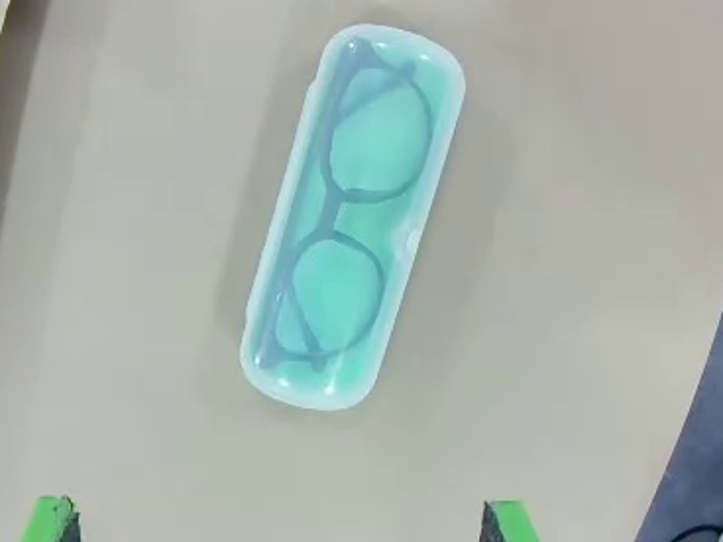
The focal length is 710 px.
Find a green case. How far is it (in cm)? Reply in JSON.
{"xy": [350, 216], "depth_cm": 29.4}
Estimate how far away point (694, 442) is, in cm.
106.0
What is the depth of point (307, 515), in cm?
35.0
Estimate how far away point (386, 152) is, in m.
0.29
